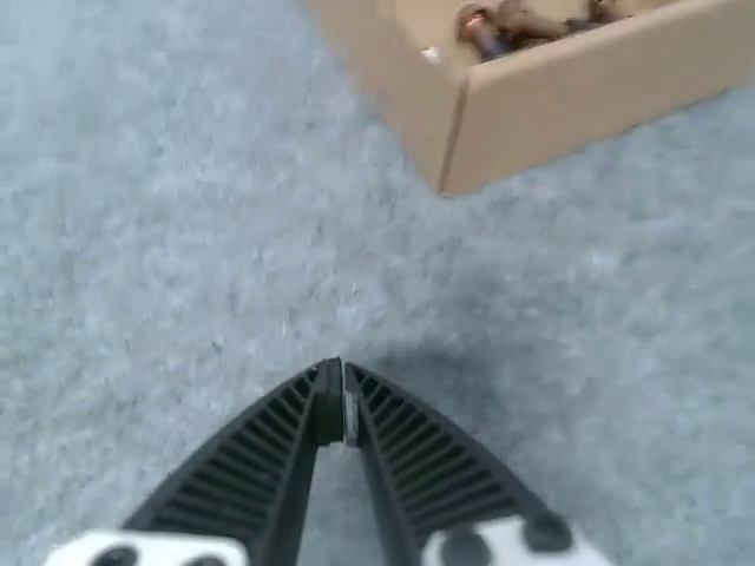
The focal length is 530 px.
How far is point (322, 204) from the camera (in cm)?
23.0
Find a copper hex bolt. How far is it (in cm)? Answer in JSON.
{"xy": [476, 20], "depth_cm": 26.9}
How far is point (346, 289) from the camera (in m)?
0.21
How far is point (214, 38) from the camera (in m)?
0.28
